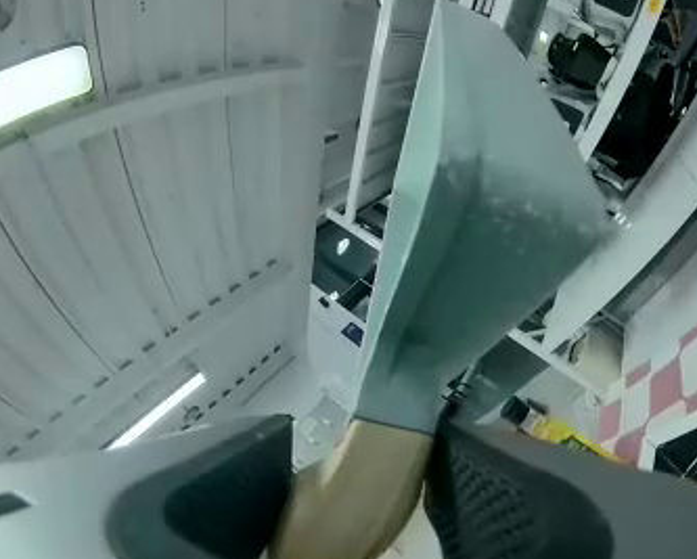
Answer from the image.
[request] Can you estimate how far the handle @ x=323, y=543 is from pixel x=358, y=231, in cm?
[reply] 172.2
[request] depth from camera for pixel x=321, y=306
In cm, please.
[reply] 557.3
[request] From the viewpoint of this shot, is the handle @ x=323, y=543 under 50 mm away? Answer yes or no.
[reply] No
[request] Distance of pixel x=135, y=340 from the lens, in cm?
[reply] 233.4
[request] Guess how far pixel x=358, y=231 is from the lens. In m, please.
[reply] 1.761
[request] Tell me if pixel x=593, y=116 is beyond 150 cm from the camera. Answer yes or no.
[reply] No
